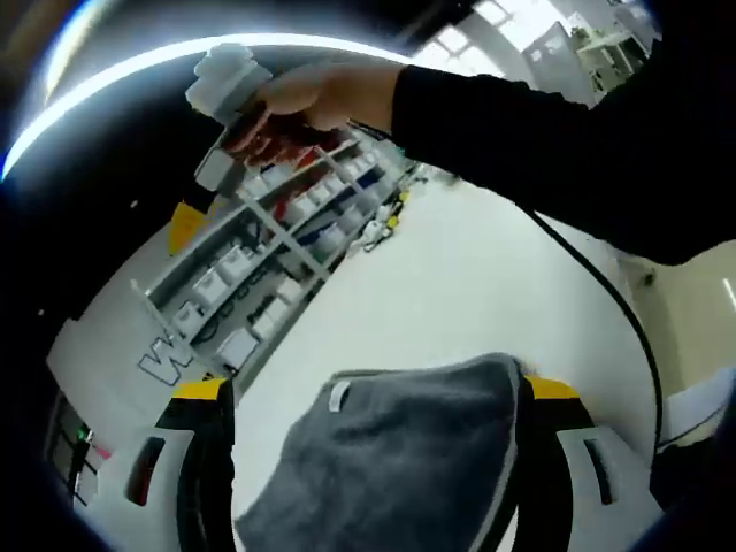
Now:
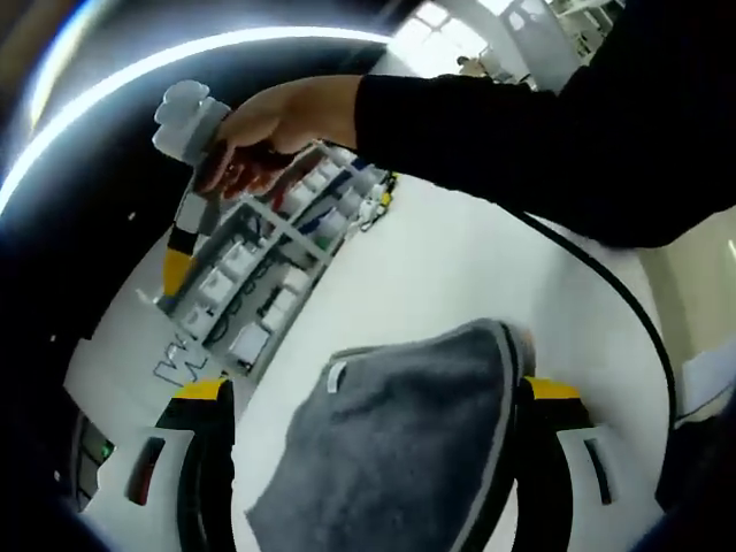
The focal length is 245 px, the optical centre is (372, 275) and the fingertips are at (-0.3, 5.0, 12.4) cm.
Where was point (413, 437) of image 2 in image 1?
[425, 459]
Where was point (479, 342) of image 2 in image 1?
[491, 375]
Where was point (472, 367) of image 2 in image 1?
[484, 397]
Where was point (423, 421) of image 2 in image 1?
[435, 445]
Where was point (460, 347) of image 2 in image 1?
[473, 379]
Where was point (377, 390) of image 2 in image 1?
[387, 413]
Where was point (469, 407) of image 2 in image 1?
[479, 434]
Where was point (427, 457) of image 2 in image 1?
[439, 477]
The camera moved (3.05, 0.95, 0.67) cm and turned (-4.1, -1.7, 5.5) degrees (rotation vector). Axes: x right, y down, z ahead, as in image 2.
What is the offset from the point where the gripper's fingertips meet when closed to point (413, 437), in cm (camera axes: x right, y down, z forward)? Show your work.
In image 1: (425, 459)
Lens distortion: too large to triangulate
Depth ≈ 16.2 cm
Right of the camera ≈ 3.3 cm
Down from the camera ≈ 12.9 cm
From the fingertips = (right, down, depth) − fingertips = (3.3, 12.9, 16.2) − (-0.3, 5.0, 12.4) = (3.6, 7.9, 3.8) cm
Between the fingers? no
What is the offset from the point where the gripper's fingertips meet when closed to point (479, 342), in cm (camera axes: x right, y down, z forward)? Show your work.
In image 1: (491, 375)
Lens distortion: too large to triangulate
Depth ≈ 17.1 cm
Right of the camera ≈ 8.2 cm
Down from the camera ≈ 5.2 cm
From the fingertips = (right, down, depth) − fingertips = (8.2, 5.2, 17.1) − (-0.3, 5.0, 12.4) = (8.5, 0.2, 4.7) cm
Between the fingers? no
